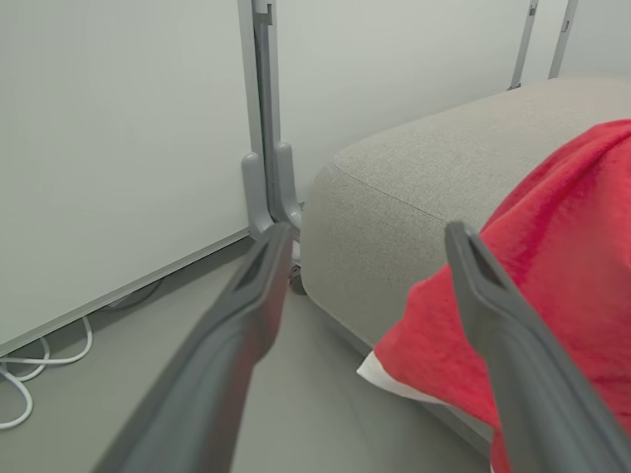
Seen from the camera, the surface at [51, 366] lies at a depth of 72 cm.
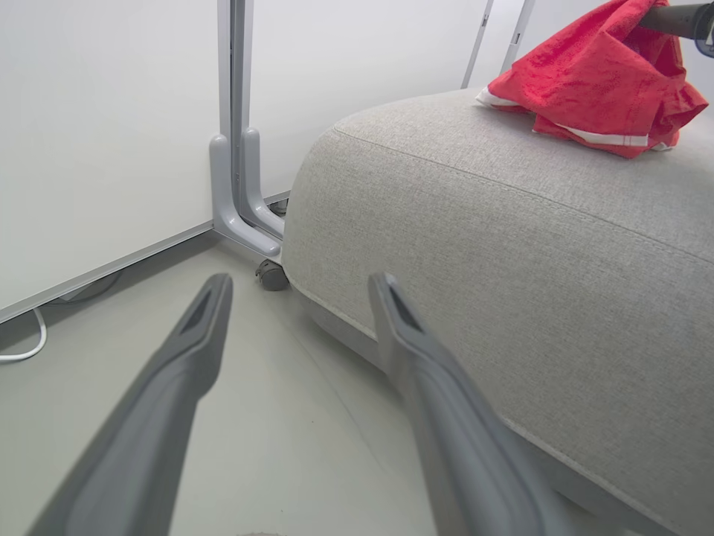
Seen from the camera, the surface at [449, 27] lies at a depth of 109 cm.
